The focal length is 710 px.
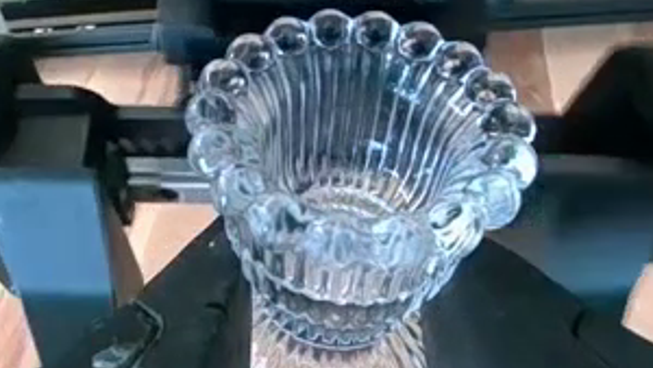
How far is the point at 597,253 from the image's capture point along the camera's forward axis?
12.8 cm

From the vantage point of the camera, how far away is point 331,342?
10.3 centimetres

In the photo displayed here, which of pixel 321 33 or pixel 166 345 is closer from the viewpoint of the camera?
pixel 166 345

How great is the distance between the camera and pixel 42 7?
552mm

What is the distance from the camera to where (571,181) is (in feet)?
0.392

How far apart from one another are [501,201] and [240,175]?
32 millimetres

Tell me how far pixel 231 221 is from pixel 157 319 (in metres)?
0.020

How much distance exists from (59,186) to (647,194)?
9.6 centimetres

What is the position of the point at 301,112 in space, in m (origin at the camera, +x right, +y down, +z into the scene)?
(-0.004, -0.010, 0.102)

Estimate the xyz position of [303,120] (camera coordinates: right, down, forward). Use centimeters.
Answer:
(-0.4, -0.9, 10.3)

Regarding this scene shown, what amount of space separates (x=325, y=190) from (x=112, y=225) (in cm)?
3.9

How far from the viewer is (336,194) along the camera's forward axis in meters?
0.108

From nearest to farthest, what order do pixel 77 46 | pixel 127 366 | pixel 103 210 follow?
pixel 127 366, pixel 103 210, pixel 77 46

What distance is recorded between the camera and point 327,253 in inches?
3.38

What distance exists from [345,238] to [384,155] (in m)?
0.023

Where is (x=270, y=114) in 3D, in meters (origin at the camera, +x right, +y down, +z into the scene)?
(-0.008, -0.010, 0.099)

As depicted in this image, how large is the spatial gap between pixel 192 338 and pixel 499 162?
0.045 metres

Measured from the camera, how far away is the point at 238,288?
0.268 feet

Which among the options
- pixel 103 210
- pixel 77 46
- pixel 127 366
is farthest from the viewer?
pixel 77 46

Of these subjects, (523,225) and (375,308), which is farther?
(523,225)

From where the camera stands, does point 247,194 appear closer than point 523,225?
Yes

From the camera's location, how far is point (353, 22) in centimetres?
9.7

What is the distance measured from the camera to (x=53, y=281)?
0.386 ft
